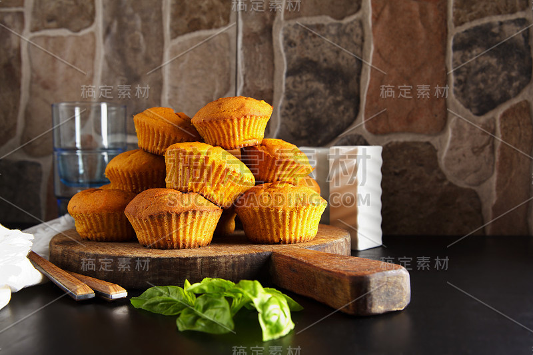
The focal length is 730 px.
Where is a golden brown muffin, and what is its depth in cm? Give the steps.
Location: (172, 219)
Edges: (125, 213), (216, 223)
Span in the image = sqrt((216 - 125)**2 + (223 - 213)**2) = 92 px
Actual span ~ 7.1 cm
Distance from the camera = focal length * actual span / span in the image = 730 * 7.1 / 92 = 56.3 cm
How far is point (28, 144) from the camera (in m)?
0.845
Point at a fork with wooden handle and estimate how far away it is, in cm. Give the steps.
Location: (76, 282)
Edges: (28, 258), (124, 296)
Span in the image = sqrt((124 - 28)**2 + (296 - 258)**2) = 103 px
Actual span ~ 7.5 cm
Distance from the camera = focal length * actual span / span in the image = 730 * 7.5 / 103 = 53.2 cm
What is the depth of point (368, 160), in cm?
68.9
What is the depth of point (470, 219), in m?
0.781
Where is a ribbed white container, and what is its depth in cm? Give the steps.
Location: (356, 192)
Edges: (352, 146), (362, 250)
Span in the image = sqrt((362 - 352)**2 + (250 - 146)**2) = 104 px
Actual span ~ 9.9 cm
Distance from the camera = focal length * actual span / span in the image = 730 * 9.9 / 104 = 69.5 cm
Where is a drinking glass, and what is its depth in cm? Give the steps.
Location: (85, 144)
Edges: (60, 214), (100, 102)
Span in the image = sqrt((100 - 60)**2 + (214 - 102)**2) = 119 px
Actual span ~ 12.7 cm
Distance from the camera = focal length * actual span / span in the image = 730 * 12.7 / 119 = 77.9 cm
